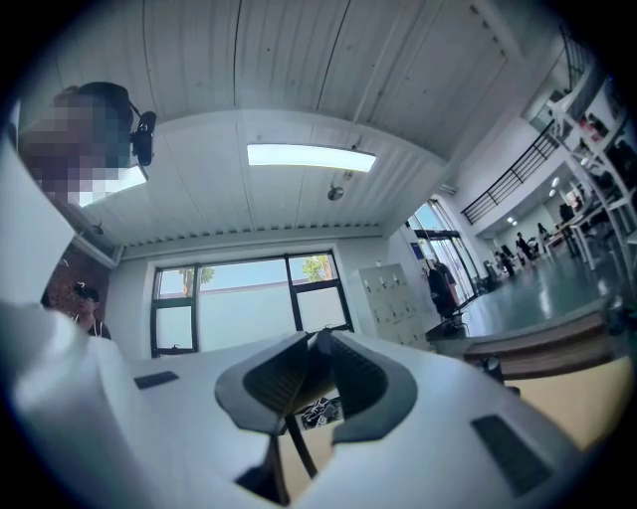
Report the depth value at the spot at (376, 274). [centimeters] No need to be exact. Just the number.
217

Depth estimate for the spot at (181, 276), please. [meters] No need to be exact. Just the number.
2.14

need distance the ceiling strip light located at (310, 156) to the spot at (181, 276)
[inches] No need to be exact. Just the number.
112

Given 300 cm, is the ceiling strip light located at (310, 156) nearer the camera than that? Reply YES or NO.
YES

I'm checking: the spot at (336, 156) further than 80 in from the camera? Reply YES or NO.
NO

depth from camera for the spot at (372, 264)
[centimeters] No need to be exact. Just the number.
282

